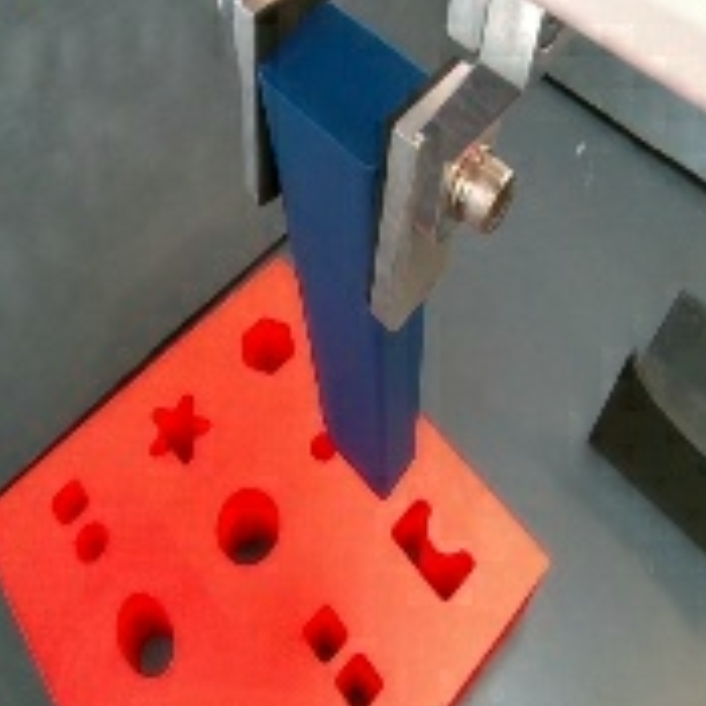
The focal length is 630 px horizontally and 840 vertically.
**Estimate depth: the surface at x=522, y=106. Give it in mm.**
605 mm.

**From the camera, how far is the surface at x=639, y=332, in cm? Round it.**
The depth is 48 cm.

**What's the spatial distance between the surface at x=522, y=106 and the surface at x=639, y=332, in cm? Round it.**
Just about 21 cm.

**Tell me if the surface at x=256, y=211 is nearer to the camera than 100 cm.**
Yes

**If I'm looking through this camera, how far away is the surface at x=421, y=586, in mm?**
I'd estimate 337 mm.

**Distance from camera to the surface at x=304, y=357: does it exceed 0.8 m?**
No

